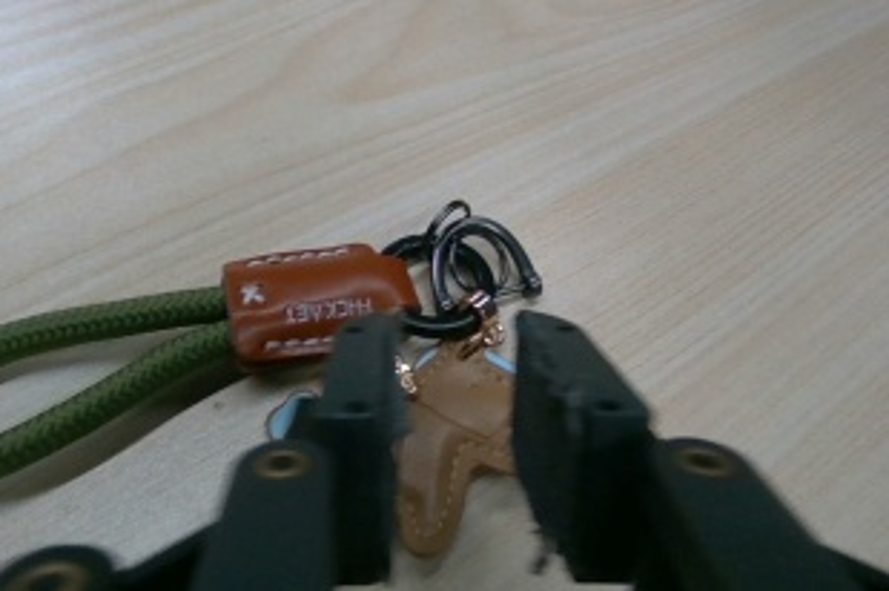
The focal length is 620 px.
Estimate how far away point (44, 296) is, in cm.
13.1
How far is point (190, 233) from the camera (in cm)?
14.2
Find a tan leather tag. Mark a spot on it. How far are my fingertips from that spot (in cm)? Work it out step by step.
Where the fingertips would meet: pixel (457, 359), depth: about 11.4 cm
Tan leather tag: pixel (299, 291), depth: about 12.4 cm
Forward = object depth - fingertip depth = 12.4 - 11.4 = 1.0 cm
Right of the fingertips: about -3.1 cm
Down from the fingertips: about -1.3 cm
Distance = sqrt(forward^2 + right^2 + down^2) = sqrt(1.0^2 + (-3.1)^2 + (-1.3)^2) = 3.5 cm
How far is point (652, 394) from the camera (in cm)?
14.0
